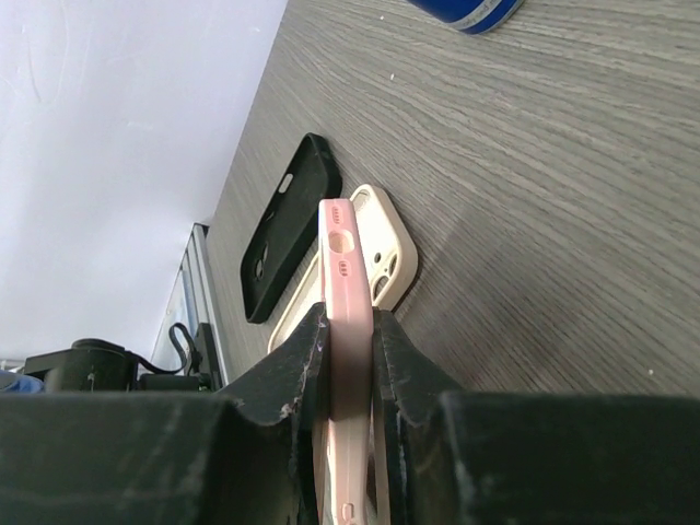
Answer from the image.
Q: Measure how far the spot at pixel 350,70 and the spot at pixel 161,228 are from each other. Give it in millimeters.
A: 437
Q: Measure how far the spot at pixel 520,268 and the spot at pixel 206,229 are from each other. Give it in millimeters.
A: 582
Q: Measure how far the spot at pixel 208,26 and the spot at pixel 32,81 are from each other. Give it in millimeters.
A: 203
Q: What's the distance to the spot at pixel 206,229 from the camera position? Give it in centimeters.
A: 69
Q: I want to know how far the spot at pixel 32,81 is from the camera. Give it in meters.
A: 0.53
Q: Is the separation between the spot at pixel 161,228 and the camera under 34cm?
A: No
